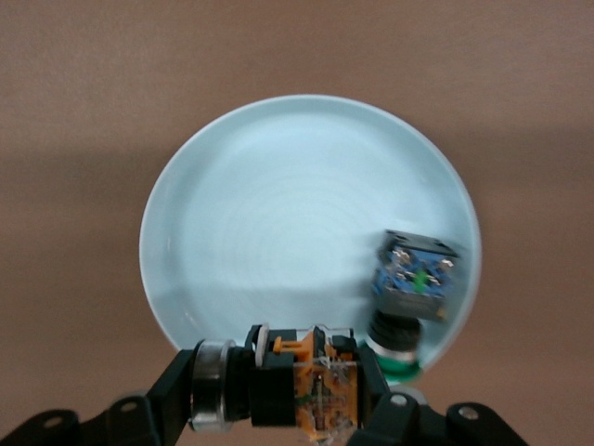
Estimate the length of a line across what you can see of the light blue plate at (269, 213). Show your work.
Real size ≈ 17.7 cm
Edge pixels: (145, 213), (479, 240)
Size in pixels = √((479 - 145)² + (240 - 213)²) = 335 px
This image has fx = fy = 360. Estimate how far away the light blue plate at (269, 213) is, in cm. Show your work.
Distance from the camera = focal length · real size / size in pixels = 360 · 17.7 / 335 = 19.0 cm
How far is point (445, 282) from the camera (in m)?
0.187
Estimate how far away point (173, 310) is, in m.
0.213
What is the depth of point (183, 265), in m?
0.212
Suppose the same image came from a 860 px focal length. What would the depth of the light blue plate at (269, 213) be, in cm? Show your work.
Distance from the camera = focal length · real size / size in pixels = 860 · 17.7 / 335 = 45.4 cm
